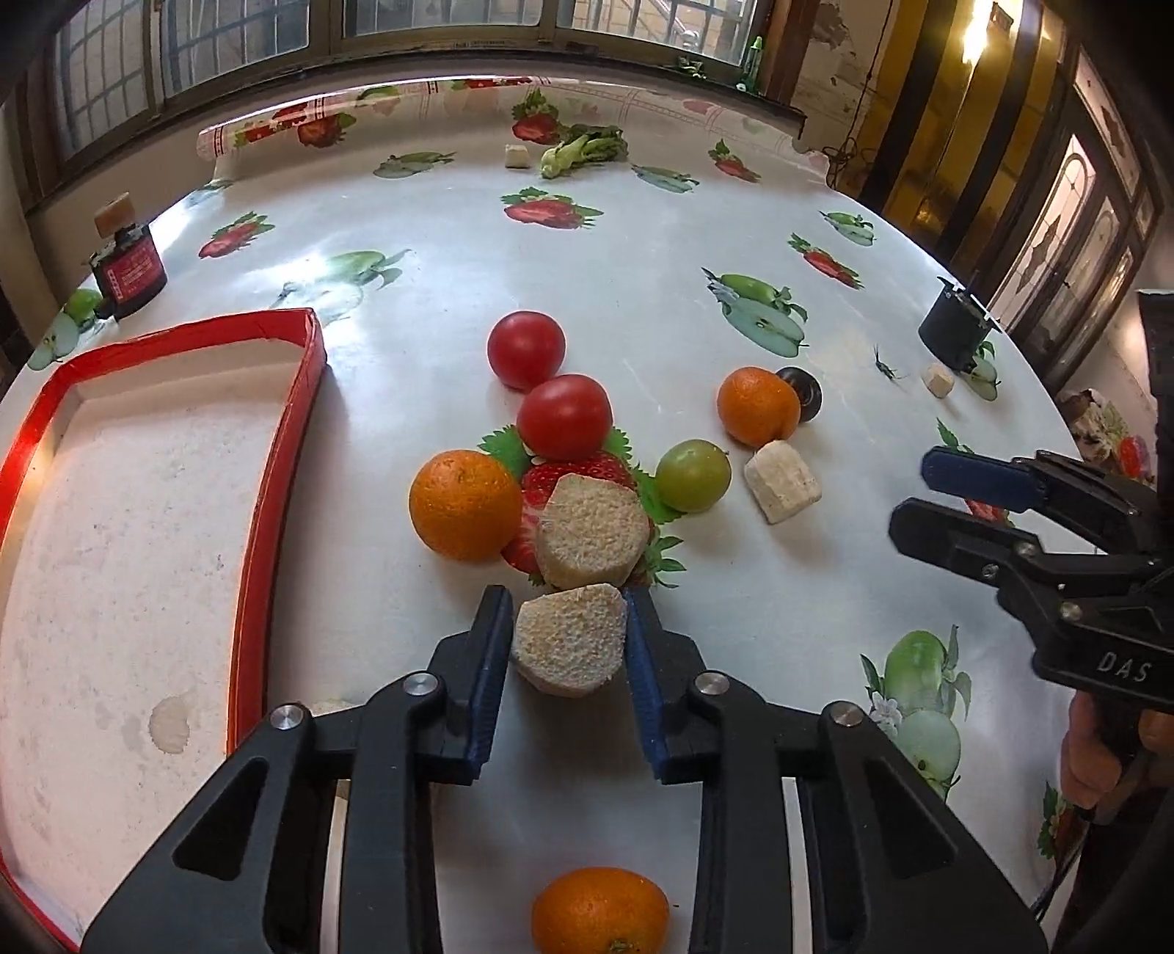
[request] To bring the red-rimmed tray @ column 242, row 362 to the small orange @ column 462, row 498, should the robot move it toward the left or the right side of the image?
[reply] right
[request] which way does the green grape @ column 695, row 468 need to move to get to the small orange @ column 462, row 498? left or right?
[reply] left
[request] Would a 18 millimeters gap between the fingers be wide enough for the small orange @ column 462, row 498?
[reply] no
